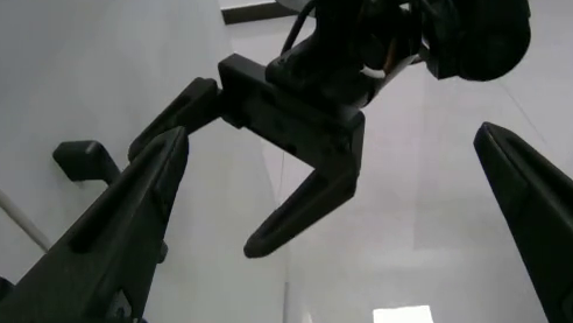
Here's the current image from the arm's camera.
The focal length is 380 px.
- point 516,113/point 391,187 closer to camera: point 391,187
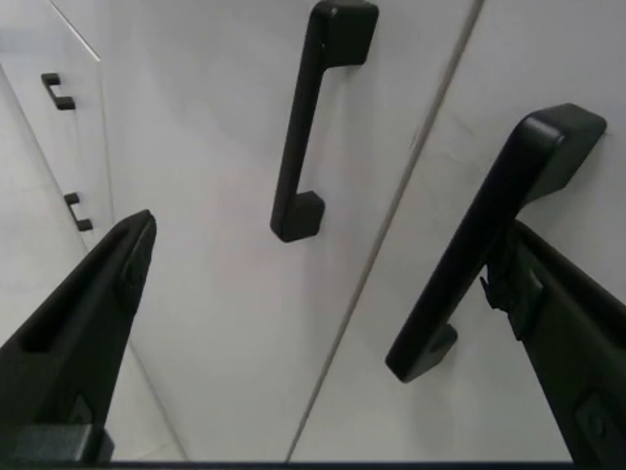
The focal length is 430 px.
- point 266,21/point 496,136 closer to camera: point 496,136
